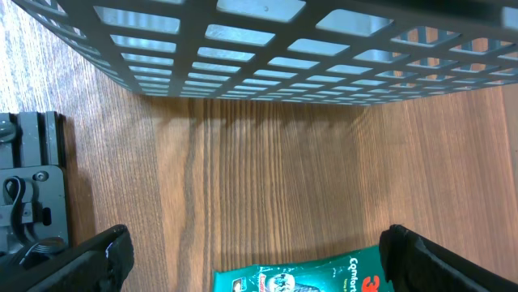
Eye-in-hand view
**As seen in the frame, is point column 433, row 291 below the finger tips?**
Yes.

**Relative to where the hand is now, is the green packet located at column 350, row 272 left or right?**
For the green packet located at column 350, row 272, it's right.

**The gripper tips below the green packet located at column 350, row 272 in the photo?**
No.

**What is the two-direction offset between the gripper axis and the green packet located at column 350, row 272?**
Move 12.0 cm right and 22.8 cm down.

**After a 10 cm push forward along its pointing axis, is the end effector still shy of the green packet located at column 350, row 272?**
Yes

